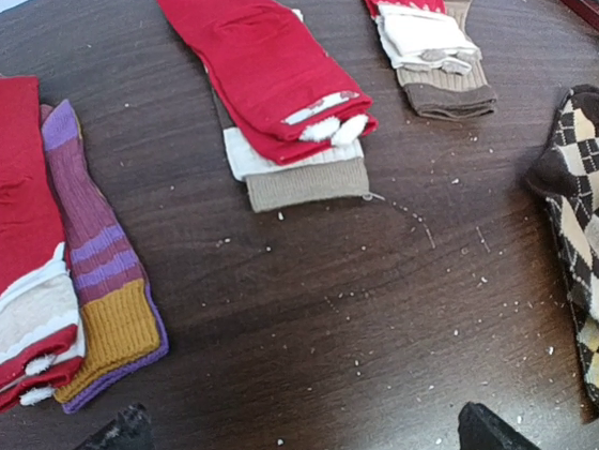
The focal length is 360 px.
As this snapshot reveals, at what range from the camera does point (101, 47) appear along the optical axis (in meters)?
0.276

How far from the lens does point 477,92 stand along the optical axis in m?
0.242

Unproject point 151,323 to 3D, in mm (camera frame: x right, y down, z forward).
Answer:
(-77, 50, 170)

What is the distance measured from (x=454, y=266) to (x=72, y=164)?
0.258 m

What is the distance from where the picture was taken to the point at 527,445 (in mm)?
61

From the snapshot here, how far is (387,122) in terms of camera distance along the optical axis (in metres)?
0.247

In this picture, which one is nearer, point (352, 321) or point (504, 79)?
point (352, 321)

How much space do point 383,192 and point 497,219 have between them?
0.084 meters

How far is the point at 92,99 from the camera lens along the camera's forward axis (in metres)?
0.248

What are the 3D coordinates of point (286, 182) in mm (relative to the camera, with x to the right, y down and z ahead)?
(-8, -24, 207)

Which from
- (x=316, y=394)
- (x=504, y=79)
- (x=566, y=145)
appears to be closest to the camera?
(x=316, y=394)

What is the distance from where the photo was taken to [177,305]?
187 mm

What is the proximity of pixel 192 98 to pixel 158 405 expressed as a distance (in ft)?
0.679

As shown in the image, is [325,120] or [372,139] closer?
[325,120]

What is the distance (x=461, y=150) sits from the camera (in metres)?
0.242

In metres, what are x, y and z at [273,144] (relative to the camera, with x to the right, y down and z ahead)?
(-0.016, -0.049, 0.216)

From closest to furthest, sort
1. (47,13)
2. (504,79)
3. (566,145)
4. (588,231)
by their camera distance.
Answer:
(588,231) → (566,145) → (504,79) → (47,13)

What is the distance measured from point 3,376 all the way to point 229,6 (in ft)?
1.006

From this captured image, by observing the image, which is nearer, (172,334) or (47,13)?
(172,334)

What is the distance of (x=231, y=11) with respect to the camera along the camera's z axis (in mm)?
255

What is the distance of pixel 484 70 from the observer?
285 mm

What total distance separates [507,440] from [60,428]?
0.712 ft

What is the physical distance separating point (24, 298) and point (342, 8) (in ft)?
1.156
